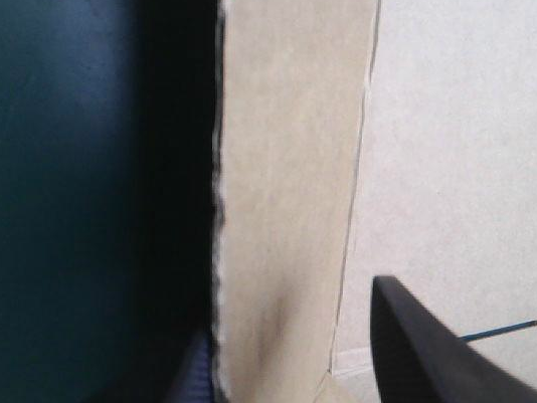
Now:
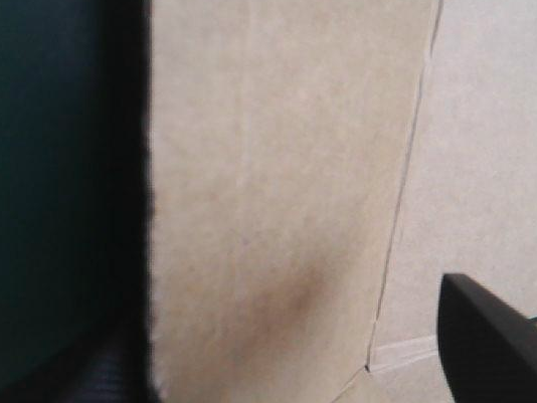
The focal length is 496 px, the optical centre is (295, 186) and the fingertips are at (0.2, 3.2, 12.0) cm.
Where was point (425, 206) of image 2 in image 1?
[376, 218]
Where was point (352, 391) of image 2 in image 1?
[323, 394]
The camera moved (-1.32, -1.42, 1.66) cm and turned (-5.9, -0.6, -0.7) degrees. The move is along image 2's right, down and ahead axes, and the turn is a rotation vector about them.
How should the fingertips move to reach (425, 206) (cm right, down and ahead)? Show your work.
In image 1: (376, 218)
Lens distortion: small
Without the rotation = (376, 218) rotated by (5.9, 0.6, 0.7) degrees = (381, 168)
Disparity in x = 381 - 425 = -44 px
Pixels from centre = 381 - 295 = 86 px
Depth = (focal length × move right - pixels from centre × move ahead) / disparity = (496 × (-1.32) - 86 × 1.66) / (-44) = (-654.72 - 142.76) / (-44) = -797.48 / (-44) = 18.1 cm
Right of the camera = (x - centre x) × depth / focal length = (425 - 295) × 18.1 / 496 = 4.7 cm
Down from the camera = (y - centre y) × depth / focal length = (206 - 186) × 18.1 / 496 = 0.7 cm
From the fingertips = (right, down, depth) - fingertips = (4.7, 0.7, 18.1) - (0.2, 3.2, 12.0) = (4.5, -2.5, 6.1) cm
Would the fingertips close on that exact spot? no
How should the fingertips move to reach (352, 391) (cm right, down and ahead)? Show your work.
In image 1: (323, 394)
Lens distortion: small
Without the rotation = (323, 394) rotated by (5.9, 0.6, 0.7) degrees = (325, 337)
Disparity in y = 337 - 391 = -54 px
Pixels from centre = 337 - 186 = 151 px
Depth = (focal length × move down - pixels from centre × move ahead) / disparity = (496 × (-1.42) - 151 × 1.66) / (-54) = (-704.32 - 250.66) / (-54) = -954.98 / (-54) = 17.7 cm
Right of the camera = (x - centre x) × depth / focal length = (352 - 295) × 17.7 / 496 = 2.0 cm
Down from the camera = (y - centre y) × depth / focal length = (391 - 186) × 17.7 / 496 = 7.3 cm
From the fingertips = (right, down, depth) - fingertips = (2.0, 7.3, 17.7) - (0.2, 3.2, 12.0) = (1.8, 4.1, 5.7) cm
Would the fingertips close on that exact spot? no
